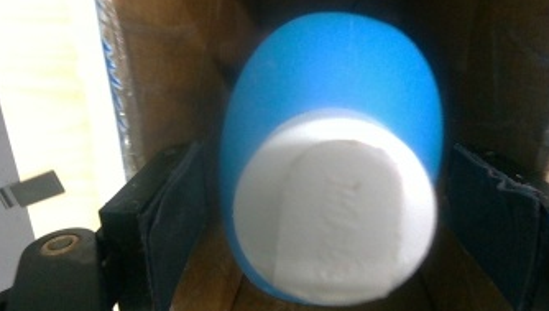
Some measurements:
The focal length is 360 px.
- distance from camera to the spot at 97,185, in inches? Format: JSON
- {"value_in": 11.7}
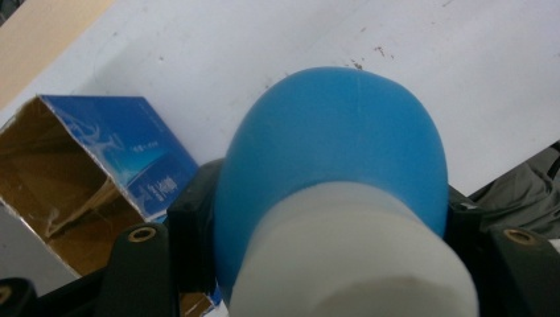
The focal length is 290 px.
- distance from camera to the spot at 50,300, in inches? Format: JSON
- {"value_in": 2.5}
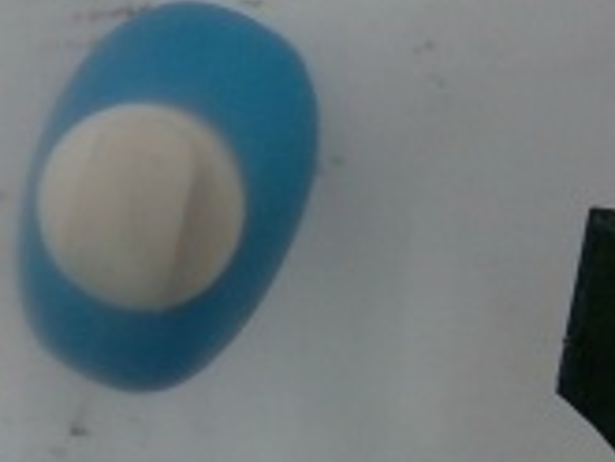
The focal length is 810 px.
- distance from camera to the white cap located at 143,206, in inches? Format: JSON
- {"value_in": 4.5}
